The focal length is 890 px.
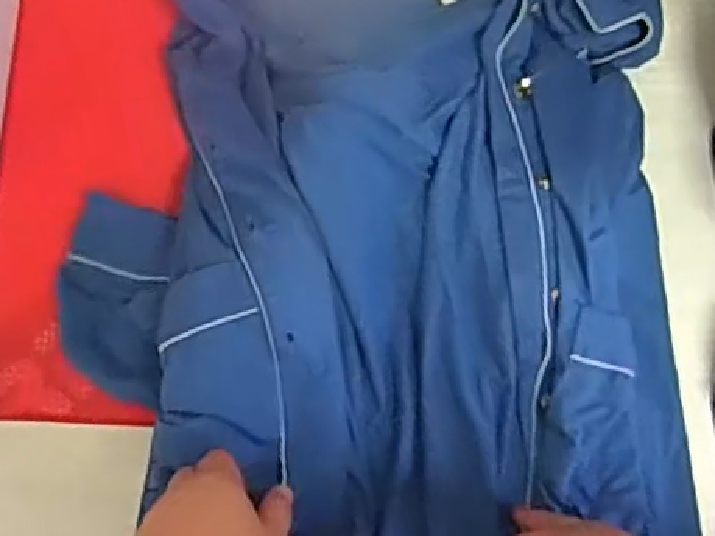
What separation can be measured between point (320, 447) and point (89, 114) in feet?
1.174

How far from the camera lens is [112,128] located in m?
0.787

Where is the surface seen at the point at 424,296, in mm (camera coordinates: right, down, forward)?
(53, 23, 708)

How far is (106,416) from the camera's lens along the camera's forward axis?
0.702 metres

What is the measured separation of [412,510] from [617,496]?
0.525 ft

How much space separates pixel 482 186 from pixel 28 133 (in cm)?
39.3

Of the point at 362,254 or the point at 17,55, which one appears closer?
the point at 362,254

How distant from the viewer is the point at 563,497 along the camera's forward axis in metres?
0.696

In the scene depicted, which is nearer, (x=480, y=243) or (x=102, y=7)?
(x=480, y=243)

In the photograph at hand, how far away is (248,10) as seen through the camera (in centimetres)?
75.3

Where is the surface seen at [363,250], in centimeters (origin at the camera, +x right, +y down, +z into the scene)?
(0.5, -1.4, 69.9)

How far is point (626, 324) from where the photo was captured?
0.702 m

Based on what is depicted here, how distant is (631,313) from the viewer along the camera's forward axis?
70.4 centimetres

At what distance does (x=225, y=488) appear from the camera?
0.567m

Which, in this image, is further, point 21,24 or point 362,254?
point 21,24

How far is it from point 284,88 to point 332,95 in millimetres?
47

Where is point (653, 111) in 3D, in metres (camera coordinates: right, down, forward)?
(0.263, -0.138, 0.794)

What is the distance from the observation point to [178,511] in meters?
0.548

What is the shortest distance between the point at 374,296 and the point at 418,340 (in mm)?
51

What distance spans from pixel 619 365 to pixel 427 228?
0.185m

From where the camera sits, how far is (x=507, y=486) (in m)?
0.690
